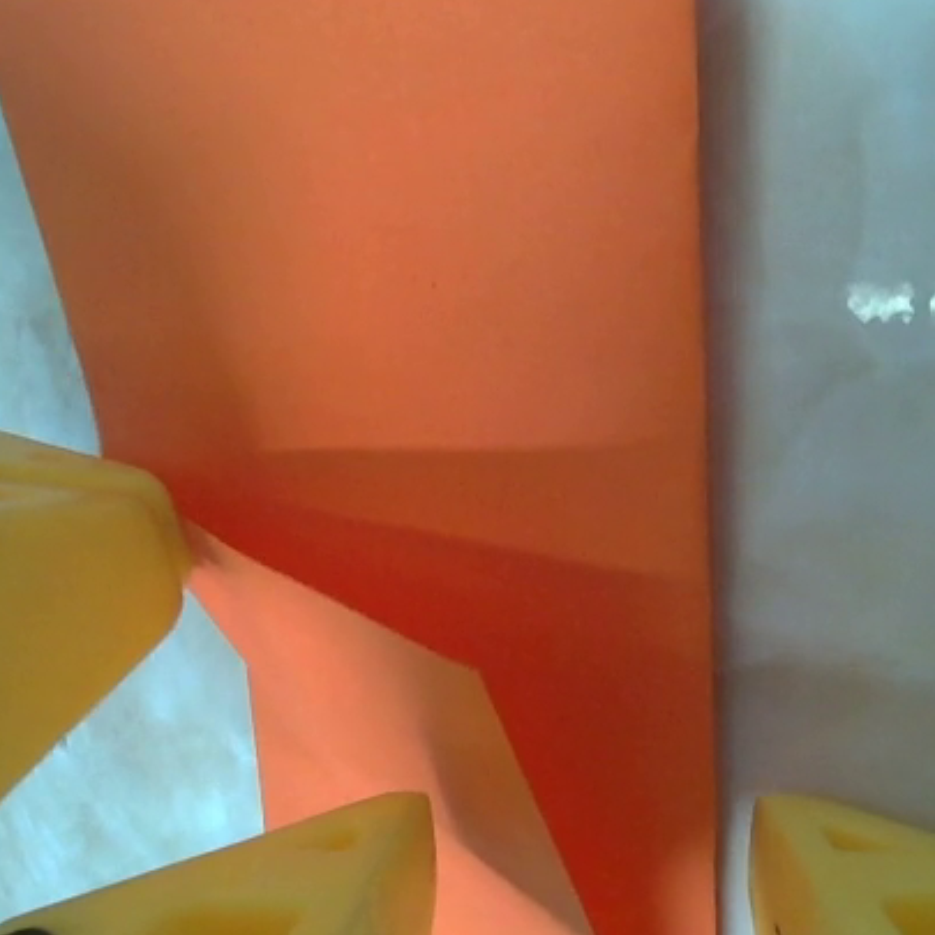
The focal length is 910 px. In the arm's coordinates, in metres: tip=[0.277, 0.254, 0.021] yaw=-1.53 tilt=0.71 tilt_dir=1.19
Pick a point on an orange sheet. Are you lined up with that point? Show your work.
Orange sheet: at (361, 181)
Spot straight below the gripper: (659, 789)
Error right in the picture ≈ -0.038 m
Error up in the picture ≈ 0.069 m
Picture right, in the arm's axes = (cos(yaw), sin(yaw)) = (cos(-1.53), sin(-1.53)) = (0.041, -0.999)
Picture up, in the arm's axes = (-sin(yaw), cos(yaw)) = (0.999, 0.041)
Move = error right × picture right + error up × picture up = -0.038 × (0.041, -0.999) + 0.069 × (0.999, 0.041) = (0.067, 0.041) m
Target = tip + move = (0.277, 0.254) + (0.067, 0.041) = (0.344, 0.295) m
Distance to move = √(0.067² + 0.041²) = 0.079 m
Lined up (within 0.02 m)? 0.079 ≥ 0.02, so no
